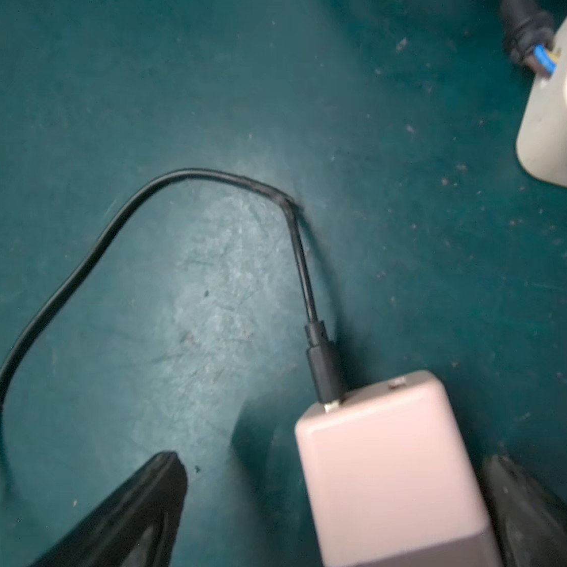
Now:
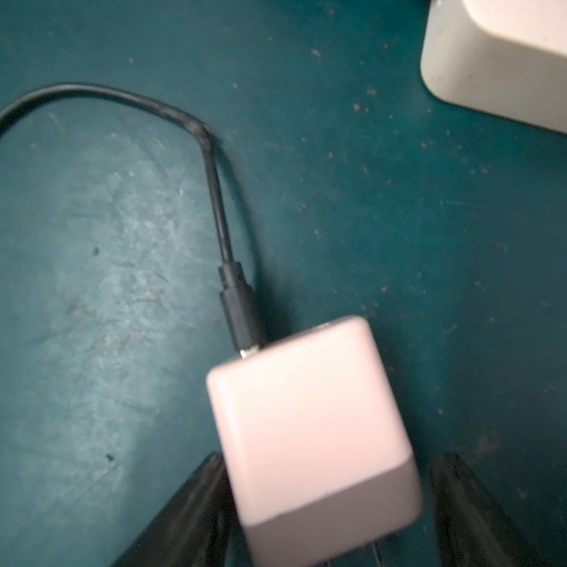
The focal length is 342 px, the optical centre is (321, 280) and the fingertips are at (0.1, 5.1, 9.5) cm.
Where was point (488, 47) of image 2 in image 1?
out of view
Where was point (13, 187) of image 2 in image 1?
[153, 234]
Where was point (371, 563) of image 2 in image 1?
out of view
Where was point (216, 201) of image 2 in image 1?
[304, 265]
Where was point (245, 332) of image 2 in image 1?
[328, 389]
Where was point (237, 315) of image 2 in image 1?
[321, 372]
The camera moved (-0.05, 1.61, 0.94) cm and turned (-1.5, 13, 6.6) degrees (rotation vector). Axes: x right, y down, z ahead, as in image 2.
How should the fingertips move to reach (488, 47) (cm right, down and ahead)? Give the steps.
In image 1: out of view, so can't triangulate
Depth by eye: about 9.4 cm
Right of the camera: about 4.6 cm
Down from the camera: about -6.0 cm
From the fingertips = (right, down, depth) - fingertips = (4.6, -6.0, 9.4) - (0.1, 5.1, 9.5) = (4.5, -11.1, -0.1) cm
Between the fingers? no
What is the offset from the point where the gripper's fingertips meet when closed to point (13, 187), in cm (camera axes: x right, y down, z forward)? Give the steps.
In image 1: (153, 234)
Lens distortion: small
With the camera's turn undone = (153, 234) rotated by (1.5, -13, -6.6) degrees = (36, 245)
Disparity in y = 245 - 187 = 58 px
Pixels from centre = 245 - 280 = -35 px
Depth = (focal length * move down - pixels from centre * move ahead) / disparity = (342 * 1.61 - (-35) * 0.94) / 58 = (550.62 - (-32.9)) / 58 = 583.52 / 58 = 10.1 cm
Right of the camera: about -9.2 cm
Down from the camera: about -2.6 cm
From the fingertips = (right, down, depth) - fingertips = (-9.2, -2.6, 10.1) - (0.1, 5.1, 9.5) = (-9.3, -7.7, 0.6) cm
Between the fingers? no
